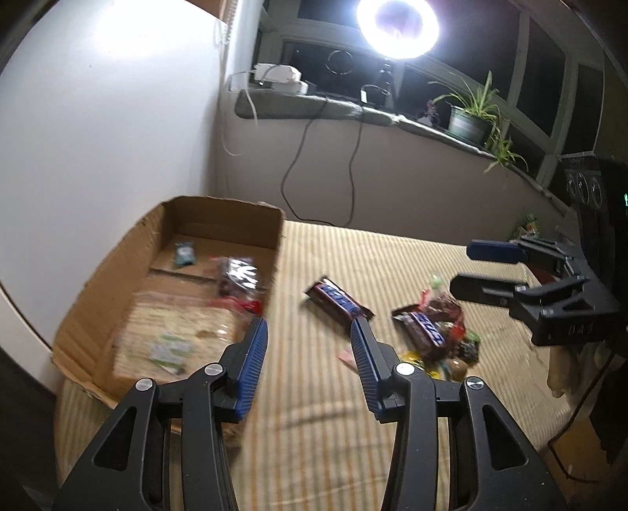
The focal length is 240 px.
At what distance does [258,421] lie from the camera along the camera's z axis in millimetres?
160

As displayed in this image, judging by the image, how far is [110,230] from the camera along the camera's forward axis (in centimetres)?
23.1

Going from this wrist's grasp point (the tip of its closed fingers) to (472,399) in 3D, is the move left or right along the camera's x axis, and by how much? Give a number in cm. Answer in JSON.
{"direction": "right", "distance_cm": 5.2}

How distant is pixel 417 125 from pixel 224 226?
23.01 inches

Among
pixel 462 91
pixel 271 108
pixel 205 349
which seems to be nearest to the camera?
pixel 205 349

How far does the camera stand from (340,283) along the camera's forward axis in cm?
29.8

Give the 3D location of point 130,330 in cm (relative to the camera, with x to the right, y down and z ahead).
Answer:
(-14.6, 5.7, 15.3)

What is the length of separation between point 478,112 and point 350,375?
2.764 ft

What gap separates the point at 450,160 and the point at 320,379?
710 millimetres

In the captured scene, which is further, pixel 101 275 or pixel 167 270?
pixel 167 270

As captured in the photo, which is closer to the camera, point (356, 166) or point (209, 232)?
point (209, 232)

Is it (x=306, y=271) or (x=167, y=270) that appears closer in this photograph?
(x=167, y=270)

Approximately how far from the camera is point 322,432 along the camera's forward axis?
0.523 feet

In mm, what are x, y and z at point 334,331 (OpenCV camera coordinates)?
(27, 73, 244)

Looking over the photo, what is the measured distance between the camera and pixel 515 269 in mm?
405

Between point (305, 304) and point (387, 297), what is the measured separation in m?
0.108

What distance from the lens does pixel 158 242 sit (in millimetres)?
268

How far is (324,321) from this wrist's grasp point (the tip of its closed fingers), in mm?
127

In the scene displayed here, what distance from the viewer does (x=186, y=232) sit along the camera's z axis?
30.9 centimetres

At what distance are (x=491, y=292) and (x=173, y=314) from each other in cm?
21.9

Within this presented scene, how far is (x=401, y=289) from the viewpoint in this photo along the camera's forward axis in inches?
12.19

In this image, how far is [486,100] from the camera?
0.507 meters

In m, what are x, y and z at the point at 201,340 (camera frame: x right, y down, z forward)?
(-0.083, 0.062, 0.167)

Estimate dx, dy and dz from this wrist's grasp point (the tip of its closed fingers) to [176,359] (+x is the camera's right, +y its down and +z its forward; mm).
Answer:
(-99, 38, 19)

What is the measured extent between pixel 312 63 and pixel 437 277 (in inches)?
66.91

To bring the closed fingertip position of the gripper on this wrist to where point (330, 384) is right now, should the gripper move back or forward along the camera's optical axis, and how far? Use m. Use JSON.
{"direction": "forward", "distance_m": 0.065}

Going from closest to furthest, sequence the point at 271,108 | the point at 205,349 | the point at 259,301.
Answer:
the point at 205,349, the point at 259,301, the point at 271,108
